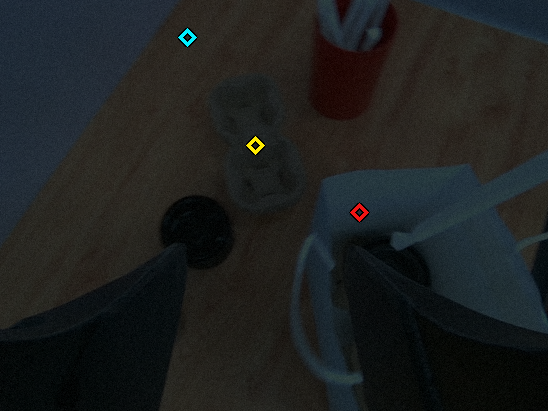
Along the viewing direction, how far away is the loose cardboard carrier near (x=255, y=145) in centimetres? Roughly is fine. 52 centimeters
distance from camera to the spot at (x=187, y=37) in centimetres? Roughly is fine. 66 centimeters
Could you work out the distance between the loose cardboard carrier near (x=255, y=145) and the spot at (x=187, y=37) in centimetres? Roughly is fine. 29 centimeters
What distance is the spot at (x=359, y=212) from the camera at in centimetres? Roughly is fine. 35 centimeters
